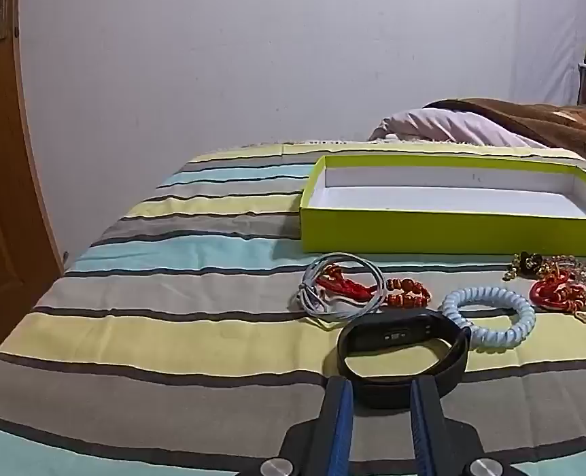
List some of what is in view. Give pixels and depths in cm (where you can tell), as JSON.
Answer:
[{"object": "red knot ornament", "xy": [557, 292], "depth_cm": 22.1}, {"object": "empty lime-green tray", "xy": [466, 230], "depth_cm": 27.4}, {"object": "black wristband", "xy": [401, 359], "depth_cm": 19.5}, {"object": "light-blue coil band", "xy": [489, 318]}]

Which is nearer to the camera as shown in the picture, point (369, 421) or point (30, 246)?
point (369, 421)

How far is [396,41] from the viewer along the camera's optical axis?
58.00 inches

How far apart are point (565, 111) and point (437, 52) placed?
2.650 ft

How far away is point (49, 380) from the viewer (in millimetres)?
201

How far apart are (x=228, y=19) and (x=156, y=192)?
39.41 inches

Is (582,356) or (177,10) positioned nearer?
(582,356)

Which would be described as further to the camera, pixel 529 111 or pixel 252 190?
pixel 529 111

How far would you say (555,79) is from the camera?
1907 mm

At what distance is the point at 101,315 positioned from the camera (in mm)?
254

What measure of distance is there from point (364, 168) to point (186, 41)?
41.61 inches

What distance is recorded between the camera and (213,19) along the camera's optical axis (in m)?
1.210

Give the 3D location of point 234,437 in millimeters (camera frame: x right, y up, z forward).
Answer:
(-28, -82, 160)

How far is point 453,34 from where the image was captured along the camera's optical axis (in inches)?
61.12

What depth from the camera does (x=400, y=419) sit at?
160 millimetres

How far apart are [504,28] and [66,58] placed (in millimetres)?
1830

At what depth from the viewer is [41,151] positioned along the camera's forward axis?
115.1cm

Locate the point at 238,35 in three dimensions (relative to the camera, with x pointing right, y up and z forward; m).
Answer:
(-0.208, 0.665, 1.262)
